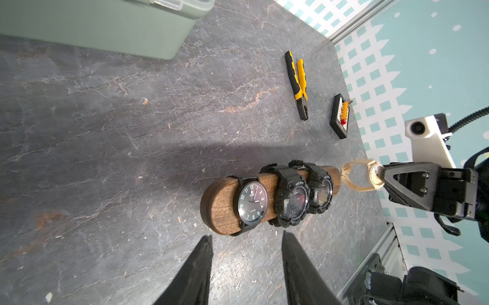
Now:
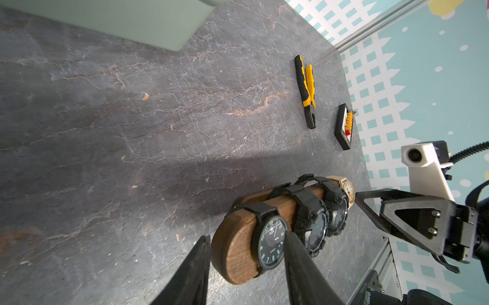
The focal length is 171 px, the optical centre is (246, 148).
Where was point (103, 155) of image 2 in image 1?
[113, 152]
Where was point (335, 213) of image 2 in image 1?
[316, 190]
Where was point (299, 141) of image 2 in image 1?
[292, 132]
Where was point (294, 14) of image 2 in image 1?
[284, 12]
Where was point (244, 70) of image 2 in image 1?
[234, 70]
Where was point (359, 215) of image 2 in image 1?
[359, 201]
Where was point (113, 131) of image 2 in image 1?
[120, 132]
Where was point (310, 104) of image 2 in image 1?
[302, 96]
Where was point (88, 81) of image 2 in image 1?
[97, 92]
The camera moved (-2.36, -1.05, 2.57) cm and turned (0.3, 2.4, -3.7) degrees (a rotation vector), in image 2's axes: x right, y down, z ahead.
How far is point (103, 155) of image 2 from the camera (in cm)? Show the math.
Match in image 1: (113, 152)
Lens distortion: small
With the camera's turn undone = (113, 152) rotated by (-0.3, -2.4, 3.7) degrees = (101, 144)
Disparity in y = 144 − 155 = -11 px
Pixels from centre = 144 − 148 = -4 px
Depth = (focal length × move down − pixels from centre × move ahead) ÷ disparity = (171 × (-1.05) − (-4) × 2.57) ÷ (-11) = (-179.55 − (-10.28)) ÷ (-11) = -169.27 ÷ (-11) = 15.4 cm
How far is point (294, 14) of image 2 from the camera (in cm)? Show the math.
Match in image 1: (284, 12)
Lens distortion: small, but non-square pixels can throw off triangulation
Depth by eye ≈ 49.1 cm
